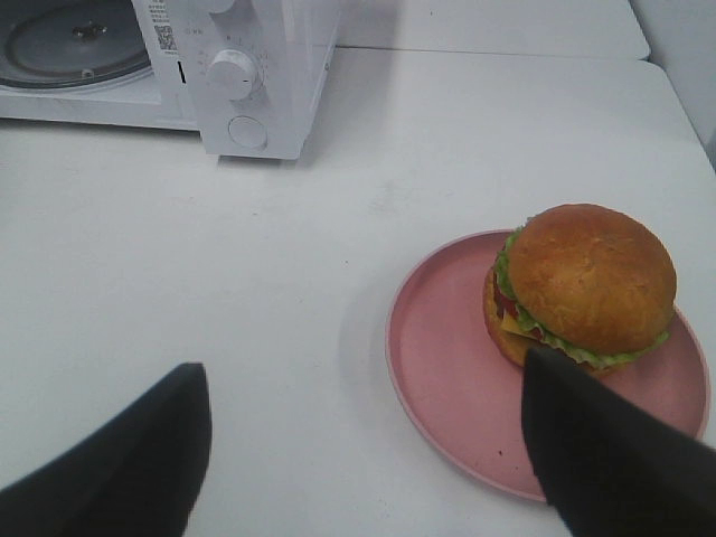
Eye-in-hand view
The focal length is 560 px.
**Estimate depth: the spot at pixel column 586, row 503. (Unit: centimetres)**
That's 9.3 cm.

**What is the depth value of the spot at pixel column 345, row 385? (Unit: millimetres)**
Around 394 mm.

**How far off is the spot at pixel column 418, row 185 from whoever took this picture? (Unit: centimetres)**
53.3 cm, roughly.

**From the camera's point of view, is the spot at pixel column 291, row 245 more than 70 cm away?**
No.

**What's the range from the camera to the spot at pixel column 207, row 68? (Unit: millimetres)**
It's roughly 468 mm from the lens.

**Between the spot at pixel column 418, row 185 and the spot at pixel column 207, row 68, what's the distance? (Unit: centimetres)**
Roughly 21.4 cm in a straight line.

